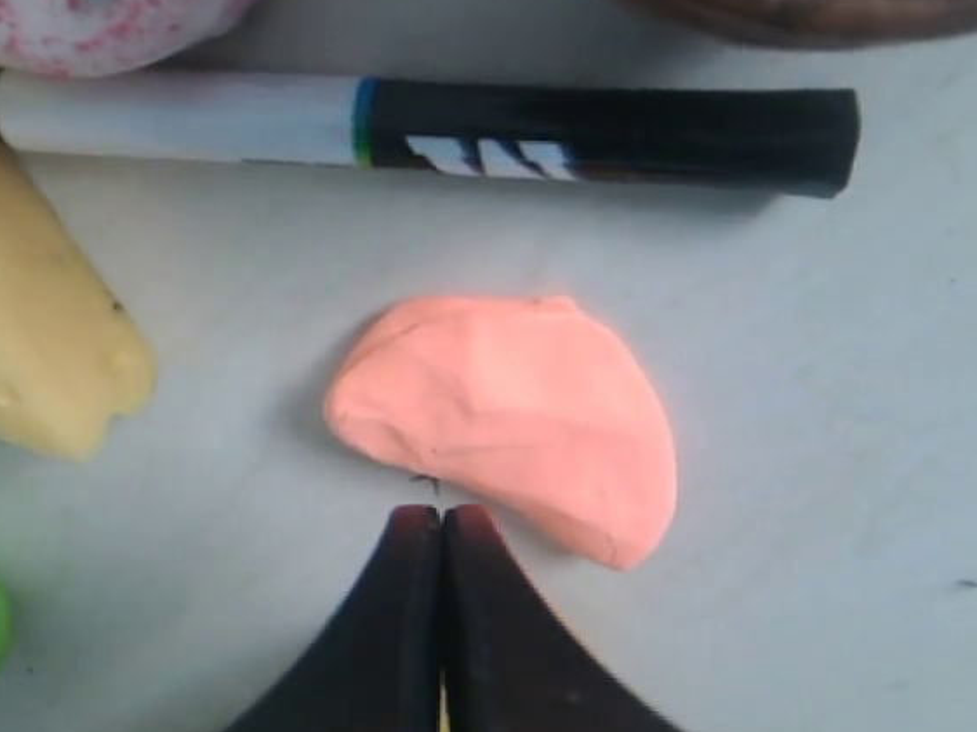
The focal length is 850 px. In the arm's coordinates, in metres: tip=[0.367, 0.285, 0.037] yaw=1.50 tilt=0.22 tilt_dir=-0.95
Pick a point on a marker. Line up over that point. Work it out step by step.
Marker: at (402, 122)
Going straight down, the gripper lands at: (479, 410)
Offset right in the image ~ -0.017 m
Offset up in the image ~ 0.050 m
Image right, in the arm's axes = (cos(yaw), sin(yaw)) = (cos(1.50), sin(1.50)) = (0.071, 0.997)
Image up, in the arm's axes = (-sin(yaw), cos(yaw)) = (-0.997, 0.071)
Move = offset right * image right + offset up * image up = -0.017 * (0.071, 0.997) + 0.050 * (-0.997, 0.071) = (-0.051, -0.013) m
Target = tip + move = (0.367, 0.285) + (-0.051, -0.013) = (0.316, 0.272) m
Length of the move = sqrt((-0.051)**2 + (-0.013)**2) = 0.053 m
Already lined up (within 0.02 m)? 0.053 >= 0.02, so no
